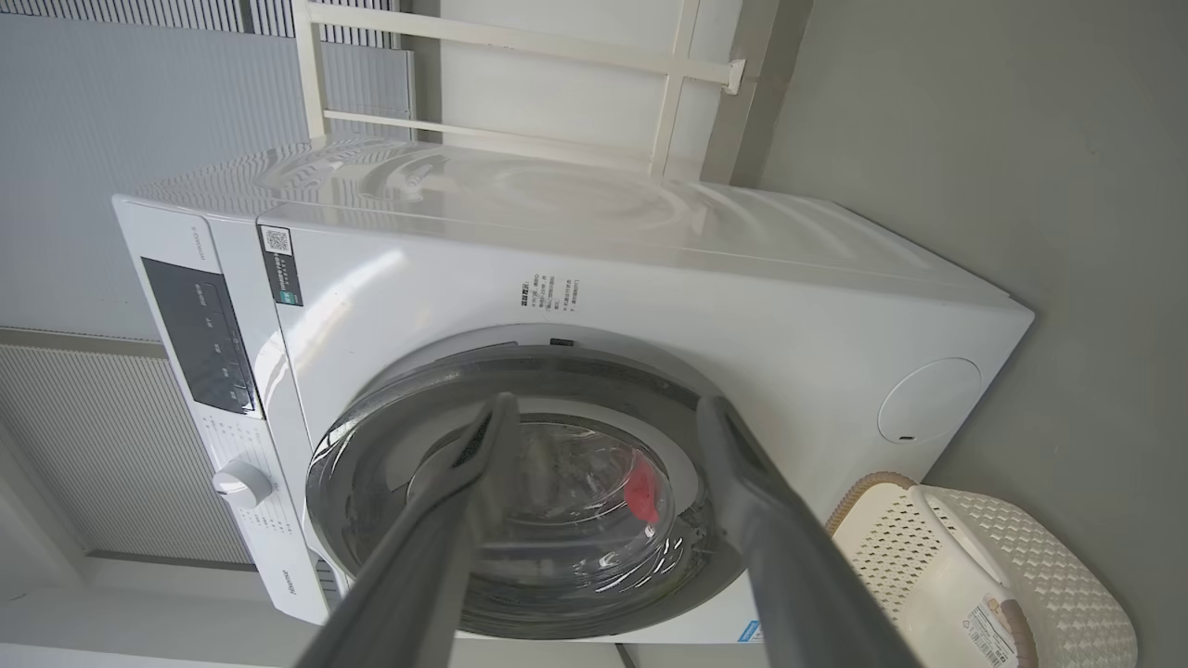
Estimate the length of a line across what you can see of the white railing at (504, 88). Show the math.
Physical span ≈ 88.3 cm
Edges: (303, 88), (738, 88)
Span in the image = 738 − 303 = 435 px
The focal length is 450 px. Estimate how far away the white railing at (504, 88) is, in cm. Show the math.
Distance from the camera = focal length × physical span ÷ span in the image = 450 × 88.3 ÷ 435 = 91.3 cm
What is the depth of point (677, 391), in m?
0.348
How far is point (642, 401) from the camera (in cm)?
35.0
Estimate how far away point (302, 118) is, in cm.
92.8
